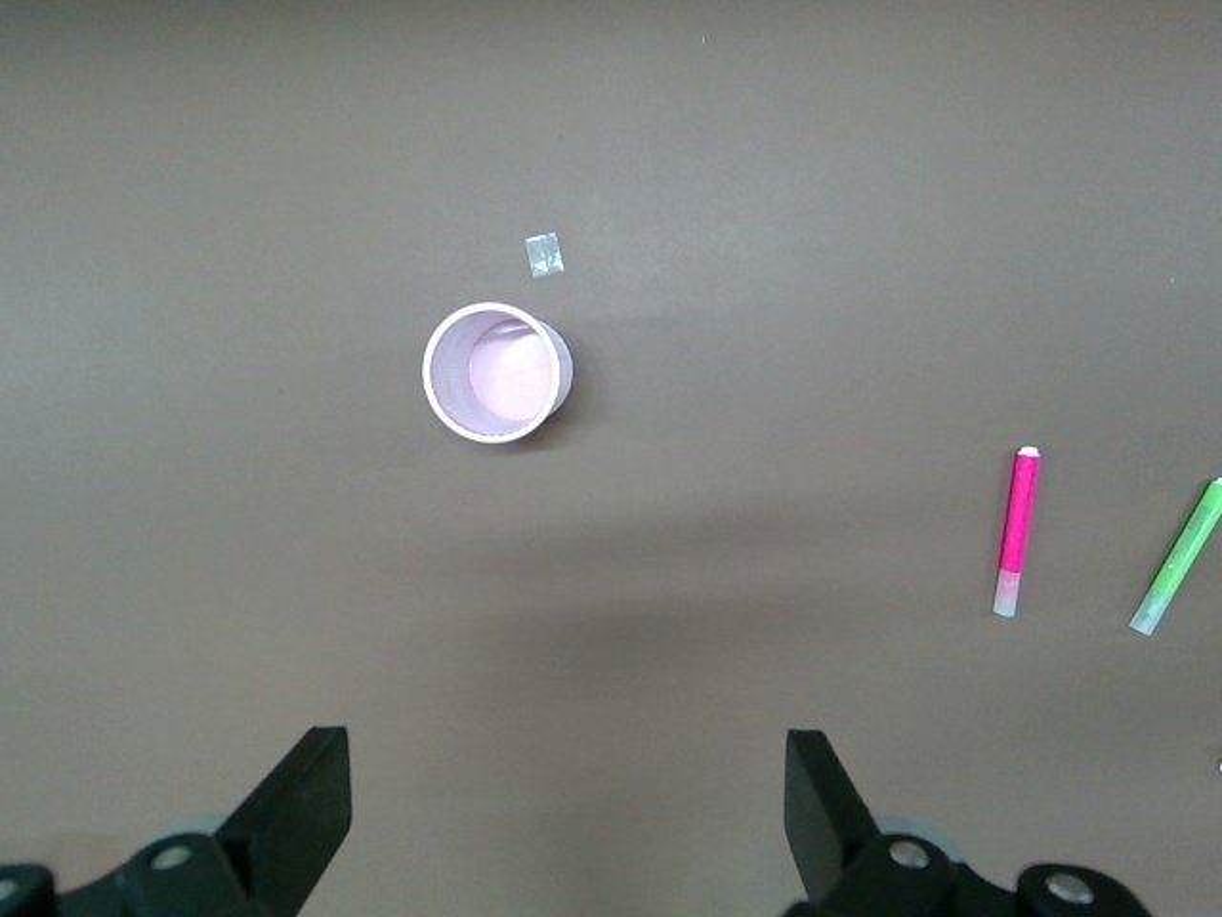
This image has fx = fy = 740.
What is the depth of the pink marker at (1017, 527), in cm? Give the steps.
Actual span ≈ 13.2 cm
Opposite edges: (1005, 616), (1029, 448)
Apparent span = √((1029 − 1005)² + (616 − 448)²) = 170 px
Depth = focal length × actual span / apparent span = 740 × 13.2 / 170 = 57.5 cm
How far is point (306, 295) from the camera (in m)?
0.561
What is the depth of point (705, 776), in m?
0.604
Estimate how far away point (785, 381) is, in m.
0.554
